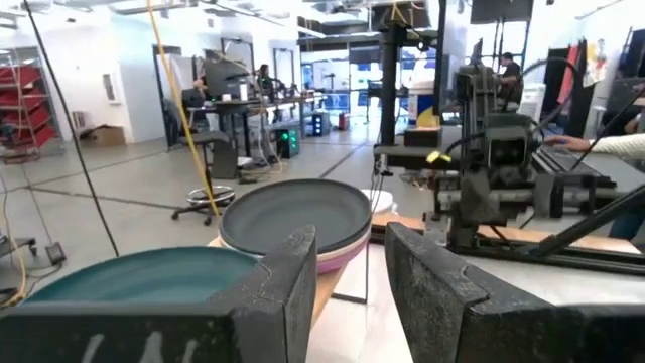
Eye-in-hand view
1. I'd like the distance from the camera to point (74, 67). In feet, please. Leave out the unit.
17.9
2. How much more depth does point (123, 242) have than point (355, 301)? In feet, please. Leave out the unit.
6.6
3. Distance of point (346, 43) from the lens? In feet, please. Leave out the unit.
18.1
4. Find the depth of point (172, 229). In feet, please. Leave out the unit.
9.1
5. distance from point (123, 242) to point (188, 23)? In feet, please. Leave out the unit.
14.3
